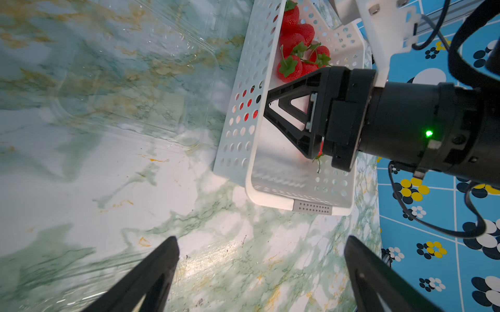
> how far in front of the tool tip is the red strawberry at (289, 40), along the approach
249 mm
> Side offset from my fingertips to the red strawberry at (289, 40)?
48 mm to the right
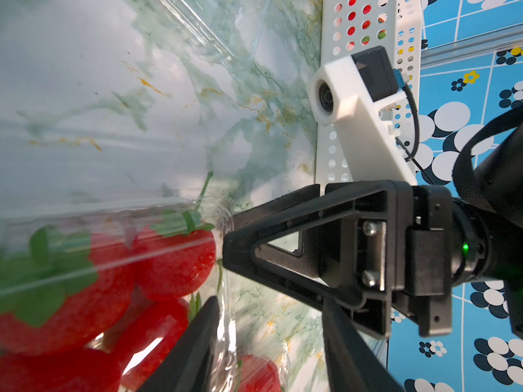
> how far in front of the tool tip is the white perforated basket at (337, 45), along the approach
223 mm
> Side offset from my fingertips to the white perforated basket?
80 mm to the right
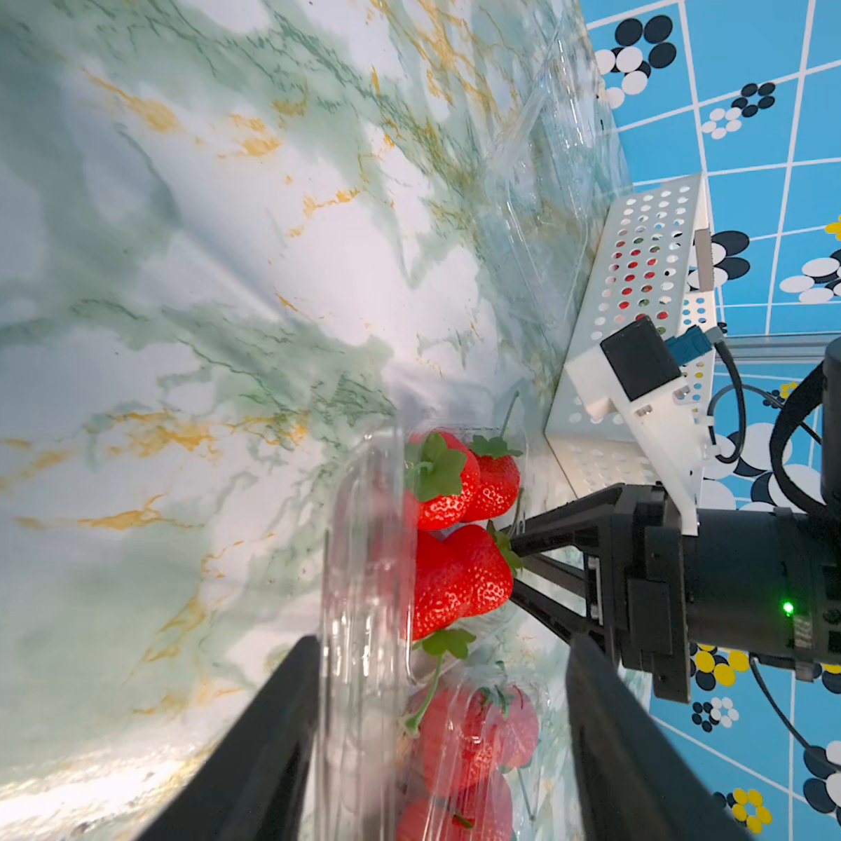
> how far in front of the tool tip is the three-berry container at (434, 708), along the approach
74 mm
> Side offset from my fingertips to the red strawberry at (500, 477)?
33 mm to the right
